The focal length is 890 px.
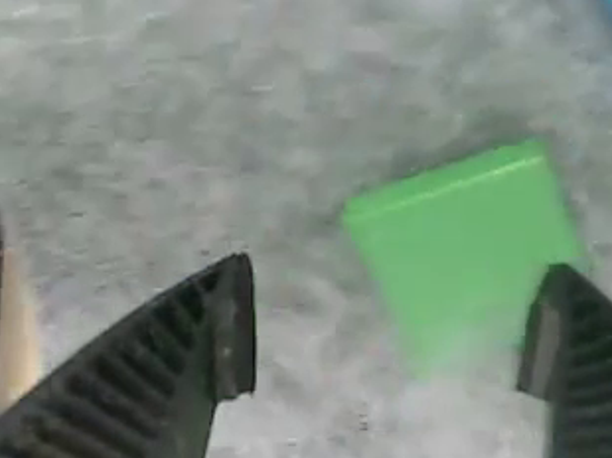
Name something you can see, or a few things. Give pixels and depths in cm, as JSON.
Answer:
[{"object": "green square", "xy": [462, 245], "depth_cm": 15.7}]

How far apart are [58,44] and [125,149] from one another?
22 mm

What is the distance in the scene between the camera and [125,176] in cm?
16.3

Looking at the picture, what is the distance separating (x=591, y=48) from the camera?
144mm

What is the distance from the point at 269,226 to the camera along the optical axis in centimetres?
16.7

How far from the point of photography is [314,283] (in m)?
0.173

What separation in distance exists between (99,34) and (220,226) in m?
0.042

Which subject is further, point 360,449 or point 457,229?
point 360,449

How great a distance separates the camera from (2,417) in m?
0.096

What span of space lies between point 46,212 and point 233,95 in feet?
0.146

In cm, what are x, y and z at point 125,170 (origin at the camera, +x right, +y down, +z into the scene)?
(-3.3, -1.1, 16.3)

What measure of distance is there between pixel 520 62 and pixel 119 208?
7.7cm

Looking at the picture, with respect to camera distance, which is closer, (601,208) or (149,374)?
(149,374)

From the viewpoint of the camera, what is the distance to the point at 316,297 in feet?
0.574

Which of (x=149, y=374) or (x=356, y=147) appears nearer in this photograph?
(x=149, y=374)

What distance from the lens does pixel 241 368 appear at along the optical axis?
0.399ft

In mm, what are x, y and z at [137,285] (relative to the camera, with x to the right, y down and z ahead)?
(-33, 11, 177)

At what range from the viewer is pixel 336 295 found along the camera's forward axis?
0.174 metres
